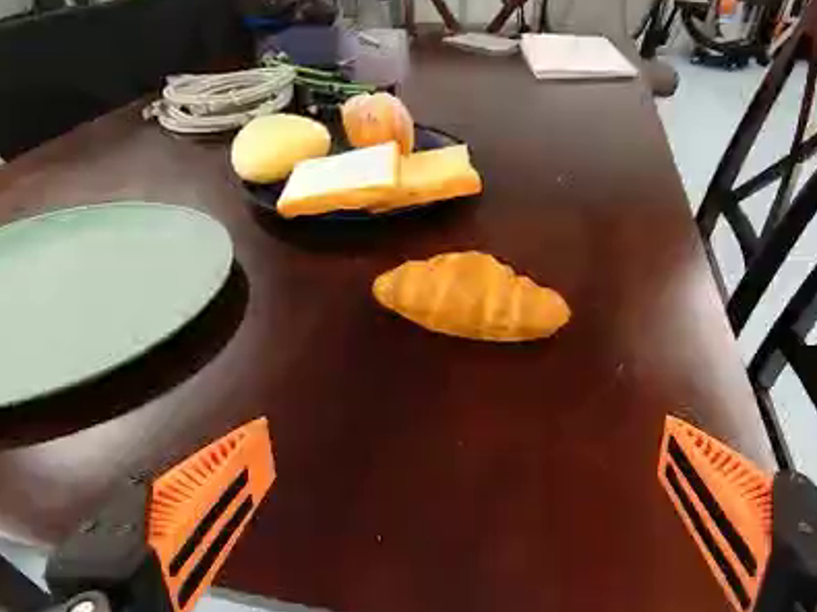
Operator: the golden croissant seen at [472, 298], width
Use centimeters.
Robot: 6.0
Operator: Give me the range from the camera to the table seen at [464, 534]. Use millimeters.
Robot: 240
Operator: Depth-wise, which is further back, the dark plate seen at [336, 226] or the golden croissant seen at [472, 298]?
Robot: dark plate
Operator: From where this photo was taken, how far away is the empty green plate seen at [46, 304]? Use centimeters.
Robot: 35.4
